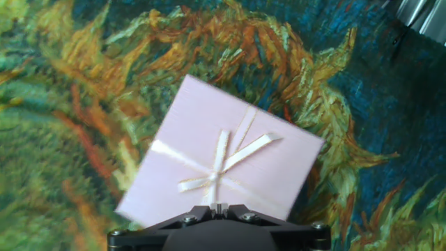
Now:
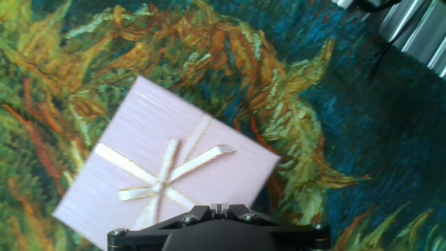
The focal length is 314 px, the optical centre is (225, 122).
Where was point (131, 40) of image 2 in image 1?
[167, 42]
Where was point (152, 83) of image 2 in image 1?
[199, 80]
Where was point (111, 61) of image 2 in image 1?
[150, 63]
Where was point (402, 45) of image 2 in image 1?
[419, 28]
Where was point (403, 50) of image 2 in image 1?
[420, 32]
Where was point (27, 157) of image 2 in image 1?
[78, 160]
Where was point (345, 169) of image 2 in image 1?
[375, 149]
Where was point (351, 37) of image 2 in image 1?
[372, 24]
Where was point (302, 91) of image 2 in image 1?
[330, 78]
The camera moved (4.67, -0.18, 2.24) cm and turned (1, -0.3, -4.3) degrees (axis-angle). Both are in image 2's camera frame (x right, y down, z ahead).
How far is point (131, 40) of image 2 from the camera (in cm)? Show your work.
In image 1: (167, 42)
Lens distortion: small
With the camera's turn undone = (167, 42) rotated by (-1, 0.3, 4.3) degrees = (175, 44)
Disparity in x = 175 - 131 = 44 px
Pixels from centre = 175 - 225 = -50 px
Depth = (focal length × move right - pixels from centre × move ahead) / disparity = (314 × 4.67 - (-50) × 2.24) / 44 = (1466.38 - (-112)) / 44 = 1578.38 / 44 = 35.9 cm
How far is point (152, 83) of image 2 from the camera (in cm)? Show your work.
In image 1: (199, 80)
Lens distortion: small
With the camera's turn undone = (199, 80) rotated by (-1, 0.3, 4.3) degrees = (204, 84)
Disparity in x = 204 - 152 = 52 px
Pixels from centre = 204 - 225 = -21 px
Depth = (focal length × move right - pixels from centre × move ahead) / disparity = (314 × 4.67 - (-21) × 2.24) / 52 = (1466.38 - (-47.04)) / 52 = 1513.42 / 52 = 29.1 cm
